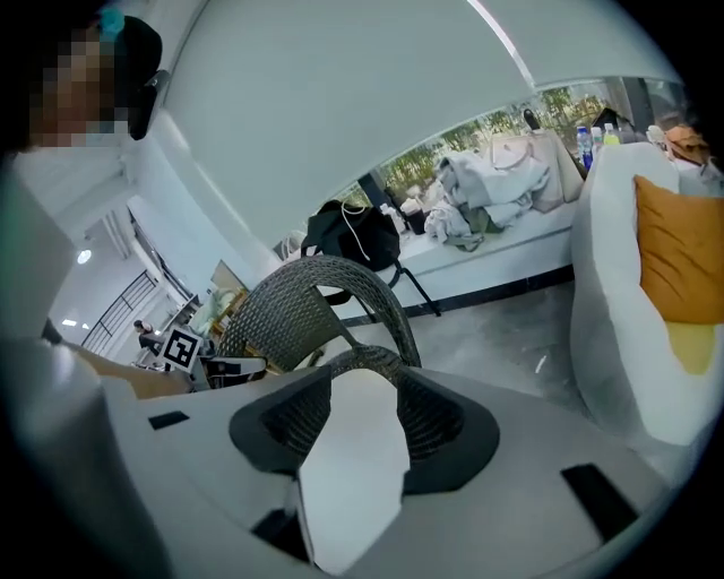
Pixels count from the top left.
The depth at the point at x=499, y=347 is 20 inches.
In the comparison between the point at x=445, y=364 and the point at x=484, y=207, the closer to the camera is the point at x=484, y=207.
The distance of the point at x=355, y=164 from the point at x=484, y=207 is about 21 inches.
